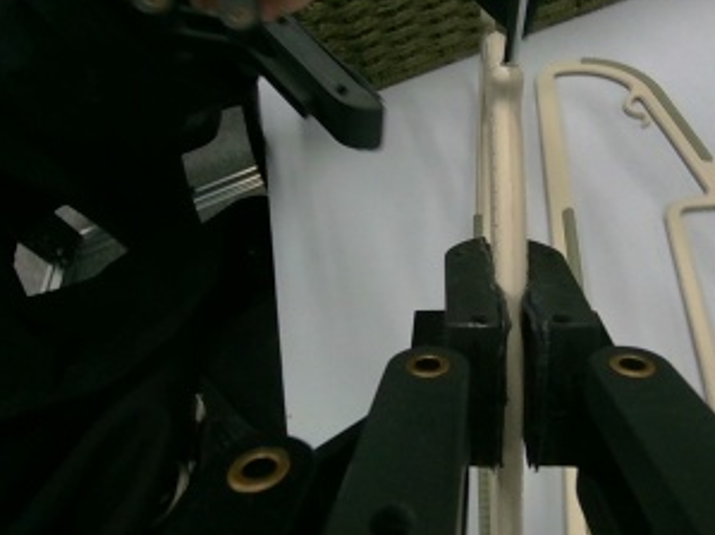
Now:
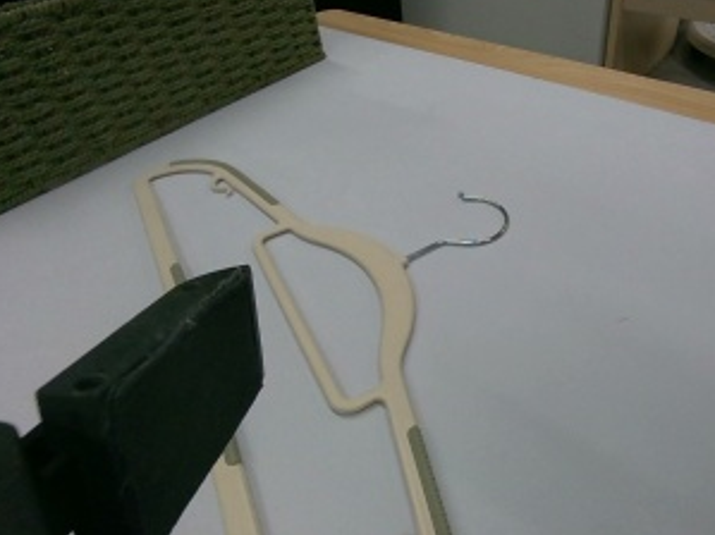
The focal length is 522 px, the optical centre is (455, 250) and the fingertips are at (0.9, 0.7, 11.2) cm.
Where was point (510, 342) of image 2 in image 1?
out of view
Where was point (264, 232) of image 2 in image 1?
[685, 200]
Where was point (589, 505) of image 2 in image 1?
out of view
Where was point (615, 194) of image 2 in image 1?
out of view
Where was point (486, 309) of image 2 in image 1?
out of view
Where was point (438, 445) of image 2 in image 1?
out of view
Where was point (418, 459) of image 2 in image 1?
out of view
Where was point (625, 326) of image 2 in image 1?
out of view
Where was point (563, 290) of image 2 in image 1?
out of view
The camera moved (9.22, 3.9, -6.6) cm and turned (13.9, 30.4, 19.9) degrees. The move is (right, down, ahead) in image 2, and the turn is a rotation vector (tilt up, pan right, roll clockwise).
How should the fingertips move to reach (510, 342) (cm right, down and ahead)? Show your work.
Same point in image 1: out of view, so can't triangulate
Depth by eye: about 26.4 cm
Right of the camera = (x - centre x) * depth / focal length = (510 - 455) * 26.4 / 522 = 2.8 cm
Down from the camera = (y - centre y) * depth / focal length = (342 - 250) * 26.4 / 522 = 4.7 cm
Offset = (right, down, depth) - fingertips = (2.8, 4.7, 26.4) - (0.9, 0.7, 11.2) = (1.9, 4.0, 15.2) cm
If I closed now, would that point be between the fingertips? no
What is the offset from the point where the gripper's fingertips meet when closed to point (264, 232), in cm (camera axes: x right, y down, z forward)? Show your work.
Same point in image 1: (685, 200)
Lens distortion: small
Without the rotation = (685, 200) rotated by (-13.9, -30.4, -19.9) degrees = (392, 304)
Parallax in x = 392 - 264 = 128 px
Pixels from centre = 392 - 455 = -63 px
Depth = (focal length * move right - pixels from centre * move ahead) / parallax = (522 * 9.22 - (-63) * (-6.6)) / 128 = (4812.84 - 415.8) / 128 = 4397.04 / 128 = 34.4 cm
Right of the camera = (x - centre x) * depth / focal length = (264 - 455) * 34.4 / 522 = -12.6 cm
Down from the camera = (y - centre y) * depth / focal length = (232 - 250) * 34.4 / 522 = -1.2 cm
Offset = (right, down, depth) - fingertips = (-12.6, -1.2, 34.4) - (0.9, 0.7, 11.2) = (-13.5, -1.9, 23.2) cm
If I closed now, would that point be between the fingertips? no
